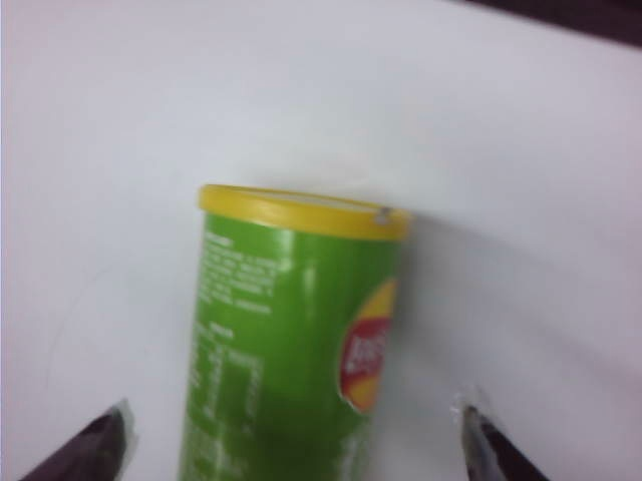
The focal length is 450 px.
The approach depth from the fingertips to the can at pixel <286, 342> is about 1.2 inches.
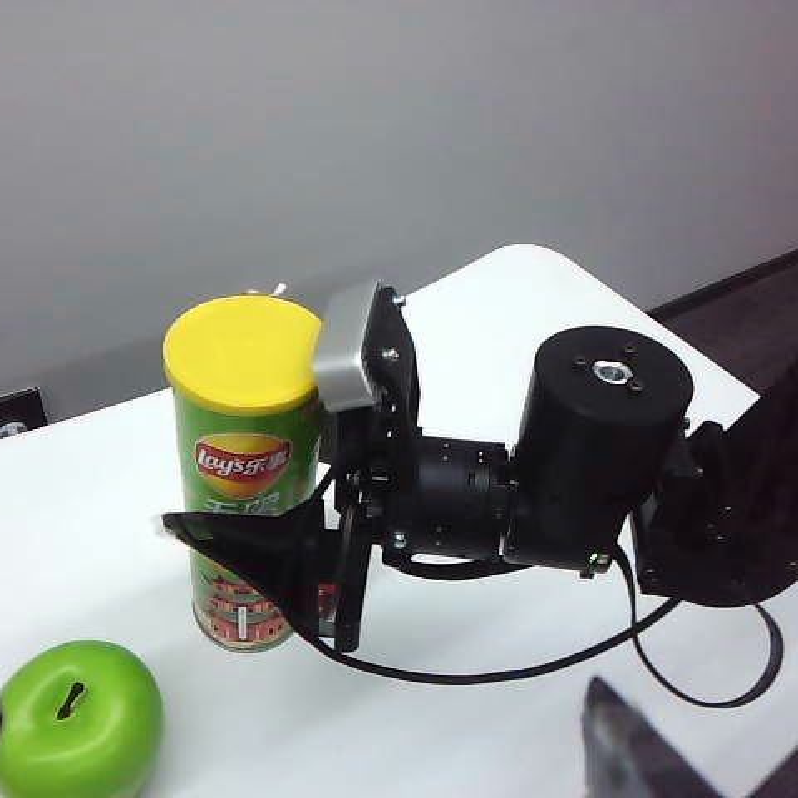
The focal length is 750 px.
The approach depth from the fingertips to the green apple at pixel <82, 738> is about 6.1 inches.
